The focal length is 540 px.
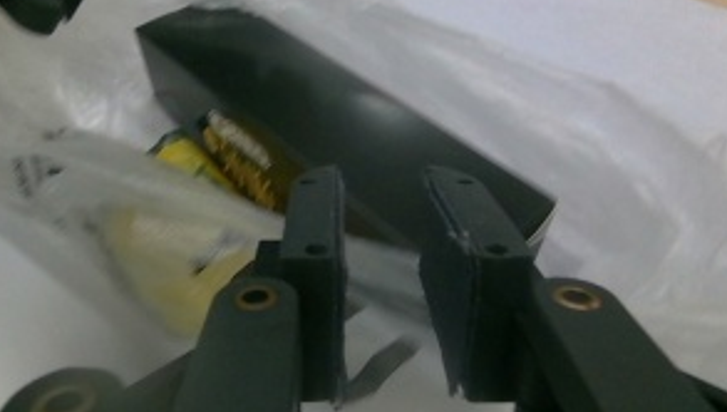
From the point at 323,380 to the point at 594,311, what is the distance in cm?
3.7

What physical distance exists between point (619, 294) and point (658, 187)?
0.068 m

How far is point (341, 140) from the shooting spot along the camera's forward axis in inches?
7.42

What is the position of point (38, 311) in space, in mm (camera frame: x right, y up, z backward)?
(-123, -40, -200)

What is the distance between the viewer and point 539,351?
0.068 metres

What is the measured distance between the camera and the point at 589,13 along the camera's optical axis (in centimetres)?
35.2

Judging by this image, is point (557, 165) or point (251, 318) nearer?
point (251, 318)

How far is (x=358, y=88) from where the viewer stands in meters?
0.207

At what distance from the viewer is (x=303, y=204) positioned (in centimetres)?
9.1

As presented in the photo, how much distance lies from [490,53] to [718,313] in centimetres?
18.1

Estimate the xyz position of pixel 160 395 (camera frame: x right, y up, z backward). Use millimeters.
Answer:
(-23, -21, -60)

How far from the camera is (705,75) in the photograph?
30.9 centimetres

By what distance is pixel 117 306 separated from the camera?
0.662 ft

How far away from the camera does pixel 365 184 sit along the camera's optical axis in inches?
6.91

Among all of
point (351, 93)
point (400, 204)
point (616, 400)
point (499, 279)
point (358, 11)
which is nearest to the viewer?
point (616, 400)

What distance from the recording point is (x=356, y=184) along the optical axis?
0.575 ft

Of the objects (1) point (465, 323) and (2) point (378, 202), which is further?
(2) point (378, 202)

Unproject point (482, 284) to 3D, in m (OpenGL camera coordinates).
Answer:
(0.016, -0.011, -0.075)

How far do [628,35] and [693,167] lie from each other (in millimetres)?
114

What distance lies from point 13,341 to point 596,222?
0.236 m

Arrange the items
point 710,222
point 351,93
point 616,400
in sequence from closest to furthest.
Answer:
point 616,400 < point 351,93 < point 710,222

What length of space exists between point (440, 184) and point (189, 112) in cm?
16.1

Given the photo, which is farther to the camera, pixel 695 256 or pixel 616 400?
pixel 695 256
